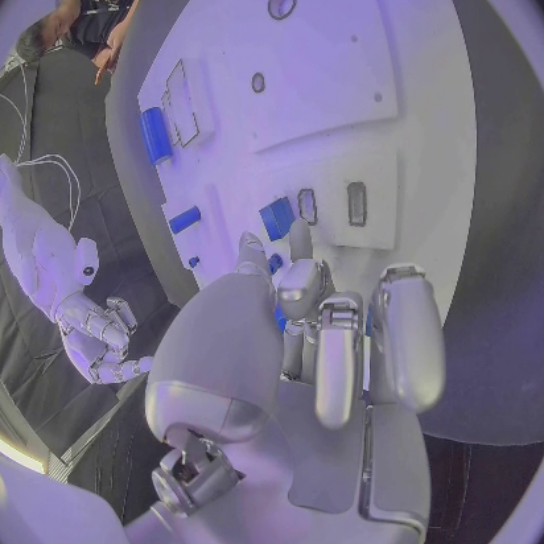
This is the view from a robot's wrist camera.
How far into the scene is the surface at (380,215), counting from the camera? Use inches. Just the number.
3.9
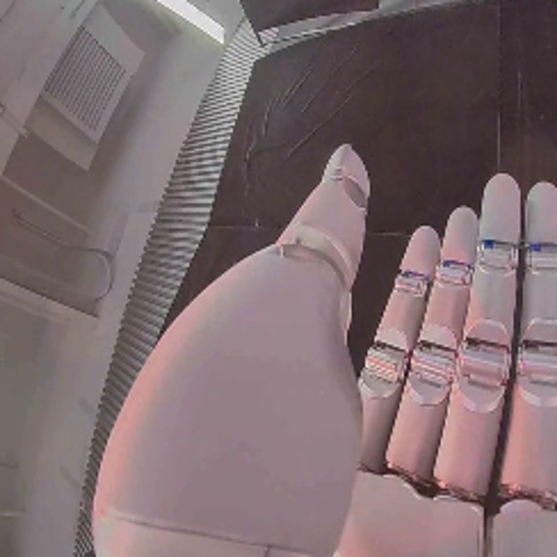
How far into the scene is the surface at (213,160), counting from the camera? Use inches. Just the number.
53.7
